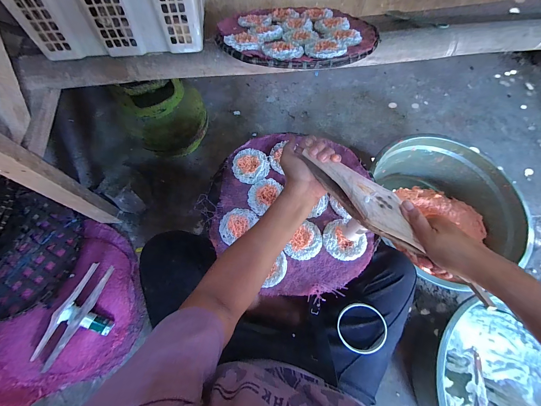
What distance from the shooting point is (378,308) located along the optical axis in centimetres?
47.5

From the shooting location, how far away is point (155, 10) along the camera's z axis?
1.494 ft

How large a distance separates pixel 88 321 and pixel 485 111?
154.3 cm

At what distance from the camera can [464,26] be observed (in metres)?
0.588

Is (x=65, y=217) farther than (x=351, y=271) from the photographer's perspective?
Yes

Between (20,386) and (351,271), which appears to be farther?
(20,386)

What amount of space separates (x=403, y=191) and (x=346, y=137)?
11.77 inches

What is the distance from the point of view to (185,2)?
44.8 centimetres

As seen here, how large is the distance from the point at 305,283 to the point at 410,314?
0.447 meters

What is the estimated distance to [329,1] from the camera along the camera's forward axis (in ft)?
2.988

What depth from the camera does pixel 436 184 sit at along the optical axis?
32.31 inches

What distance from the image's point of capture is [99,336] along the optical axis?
2.102ft

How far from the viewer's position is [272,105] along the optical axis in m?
0.995

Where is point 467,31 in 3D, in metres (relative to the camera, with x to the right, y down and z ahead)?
(0.468, -0.408, 0.582)

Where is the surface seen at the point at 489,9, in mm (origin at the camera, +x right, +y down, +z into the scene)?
(618, -546, 692)

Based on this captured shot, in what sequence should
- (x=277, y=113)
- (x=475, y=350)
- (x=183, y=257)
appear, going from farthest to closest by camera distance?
(x=277, y=113) → (x=475, y=350) → (x=183, y=257)

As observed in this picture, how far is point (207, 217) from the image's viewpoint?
488mm

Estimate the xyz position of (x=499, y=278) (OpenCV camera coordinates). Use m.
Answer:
(0.257, 0.085, 0.274)

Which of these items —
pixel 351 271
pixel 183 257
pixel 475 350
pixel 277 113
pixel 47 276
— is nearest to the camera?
pixel 351 271

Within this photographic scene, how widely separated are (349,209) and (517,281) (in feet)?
0.666

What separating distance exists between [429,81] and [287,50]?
35.47 inches

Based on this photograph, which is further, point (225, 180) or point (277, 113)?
point (277, 113)

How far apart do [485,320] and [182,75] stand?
0.933m
